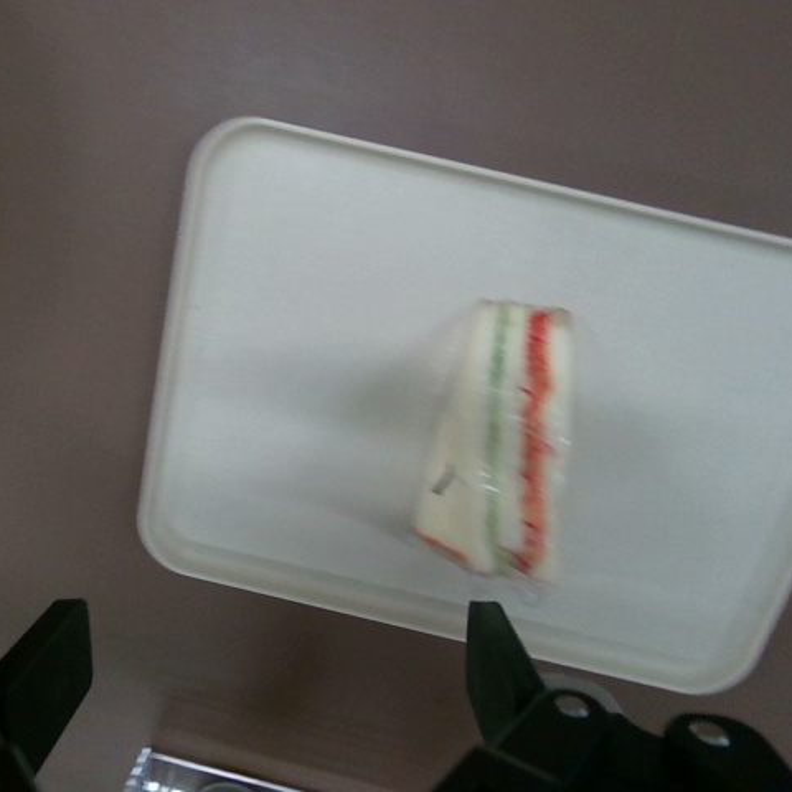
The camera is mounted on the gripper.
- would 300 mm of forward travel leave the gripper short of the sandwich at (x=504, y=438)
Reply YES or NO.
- NO
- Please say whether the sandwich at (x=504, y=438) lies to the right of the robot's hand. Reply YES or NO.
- YES
